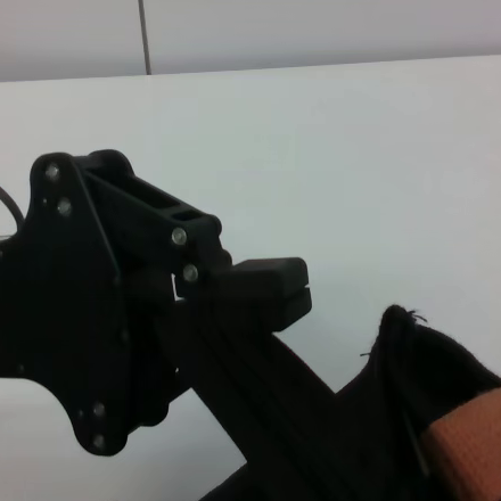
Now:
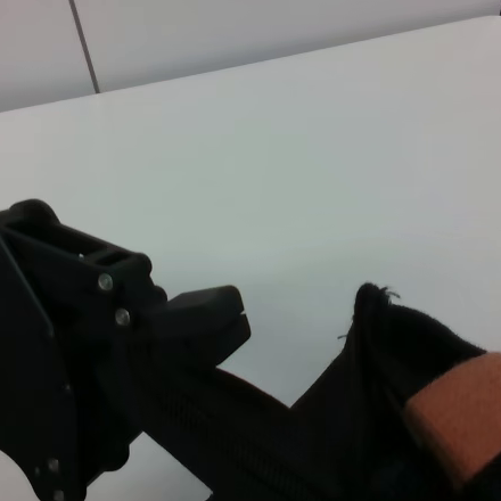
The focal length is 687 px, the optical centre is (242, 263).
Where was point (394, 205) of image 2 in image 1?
[427, 223]
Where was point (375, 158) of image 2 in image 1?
[414, 176]
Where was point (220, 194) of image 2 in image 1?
[257, 188]
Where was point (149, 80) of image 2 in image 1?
[201, 69]
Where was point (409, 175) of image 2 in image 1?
[445, 197]
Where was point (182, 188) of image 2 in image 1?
[221, 178]
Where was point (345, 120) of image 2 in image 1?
[389, 134]
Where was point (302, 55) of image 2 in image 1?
[354, 65]
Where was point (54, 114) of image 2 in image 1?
[104, 89]
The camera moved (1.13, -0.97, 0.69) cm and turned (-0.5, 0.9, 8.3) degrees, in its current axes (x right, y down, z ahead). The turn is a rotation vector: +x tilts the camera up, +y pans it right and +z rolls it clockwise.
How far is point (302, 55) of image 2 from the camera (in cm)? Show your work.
In image 1: (354, 65)
Lens distortion: small
With the camera's turn undone = (354, 65) rotated by (0.5, -0.9, -8.3) degrees = (313, 46)
Shift in x = 313 − 302 = 11 px
Pixels from centre = 313 − 242 = 71 px
Depth = (focal length × move right − pixels from centre × move ahead) ÷ shift = (687 × 1.13 − 71 × 0.69) ÷ 11 = (776.31 − 48.99) ÷ 11 = 727.32 ÷ 11 = 66.1 cm
